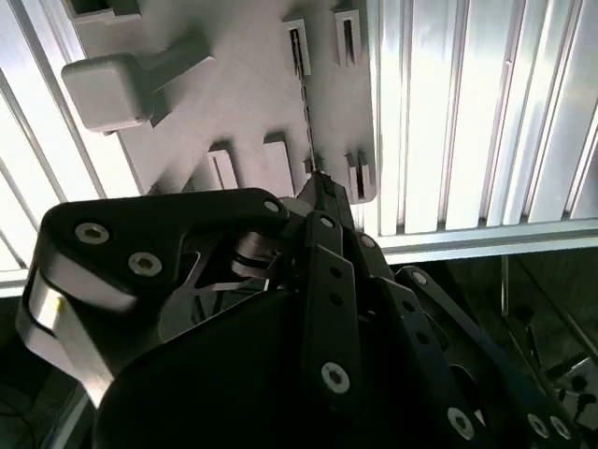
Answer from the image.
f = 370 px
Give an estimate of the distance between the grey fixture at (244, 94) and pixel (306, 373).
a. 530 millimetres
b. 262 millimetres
b.
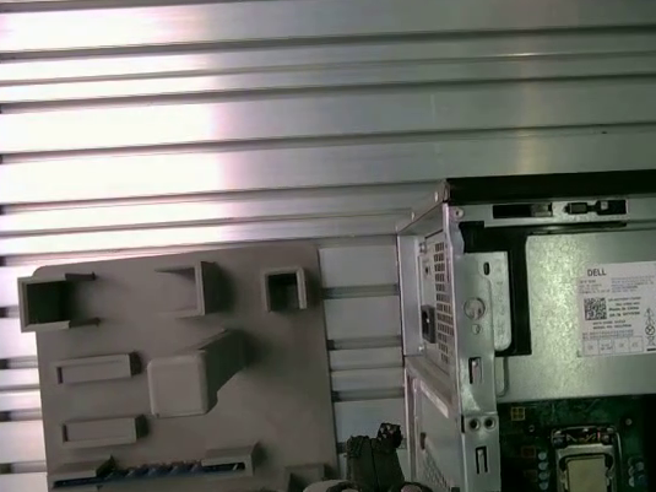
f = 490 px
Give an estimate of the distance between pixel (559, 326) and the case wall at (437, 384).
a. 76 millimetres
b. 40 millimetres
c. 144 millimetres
a.
